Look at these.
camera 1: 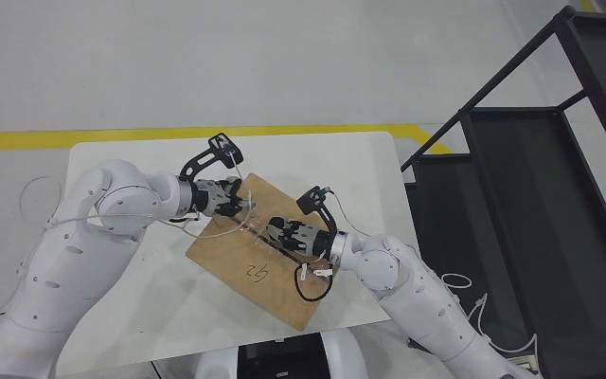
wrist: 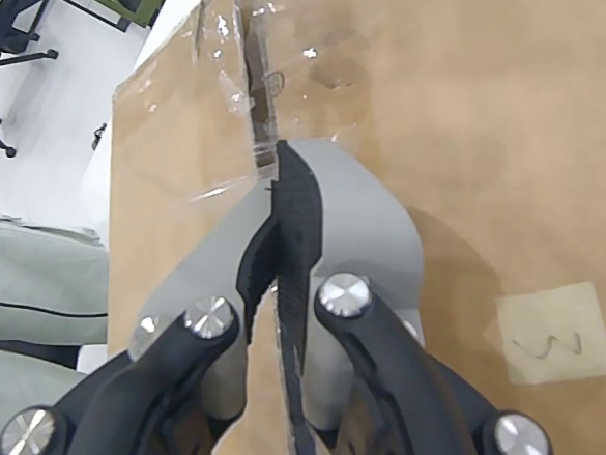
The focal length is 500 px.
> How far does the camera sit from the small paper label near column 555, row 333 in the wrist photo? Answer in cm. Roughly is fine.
Somewhere near 10 cm.
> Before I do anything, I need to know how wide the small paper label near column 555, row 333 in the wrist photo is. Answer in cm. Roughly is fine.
It's about 2 cm across.
